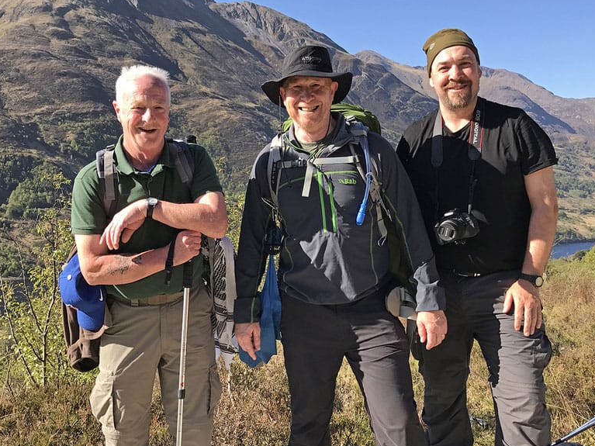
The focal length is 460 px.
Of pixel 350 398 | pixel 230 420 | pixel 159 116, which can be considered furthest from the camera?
pixel 350 398

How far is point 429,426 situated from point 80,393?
3390mm

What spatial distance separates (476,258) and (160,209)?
182 cm

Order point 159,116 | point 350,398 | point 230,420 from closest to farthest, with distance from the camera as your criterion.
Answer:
point 159,116
point 230,420
point 350,398

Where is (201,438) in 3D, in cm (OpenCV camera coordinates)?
(-56, 125, 268)

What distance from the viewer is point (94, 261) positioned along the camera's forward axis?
7.87 feet

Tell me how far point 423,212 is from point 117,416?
2.14 meters

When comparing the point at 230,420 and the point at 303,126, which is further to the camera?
the point at 230,420

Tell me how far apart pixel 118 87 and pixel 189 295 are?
125 cm

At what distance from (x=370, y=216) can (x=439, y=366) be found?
1.14 meters

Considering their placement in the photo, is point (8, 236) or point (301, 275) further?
point (8, 236)

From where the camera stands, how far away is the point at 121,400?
256cm

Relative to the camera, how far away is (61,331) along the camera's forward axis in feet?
24.7

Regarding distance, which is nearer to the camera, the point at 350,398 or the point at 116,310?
the point at 116,310

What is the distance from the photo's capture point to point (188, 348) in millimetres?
2693

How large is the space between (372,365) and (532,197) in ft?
4.37

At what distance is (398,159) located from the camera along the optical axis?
2.61 m

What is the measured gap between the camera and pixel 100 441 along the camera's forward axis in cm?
372

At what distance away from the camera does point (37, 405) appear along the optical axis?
14.4 feet

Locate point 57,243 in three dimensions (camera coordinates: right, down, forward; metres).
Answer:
(-3.86, 0.32, 7.39)

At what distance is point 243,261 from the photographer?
2811 millimetres

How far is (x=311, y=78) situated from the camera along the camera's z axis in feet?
8.61

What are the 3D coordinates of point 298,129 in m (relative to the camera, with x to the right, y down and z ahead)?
(0.01, -0.56, 2.74)
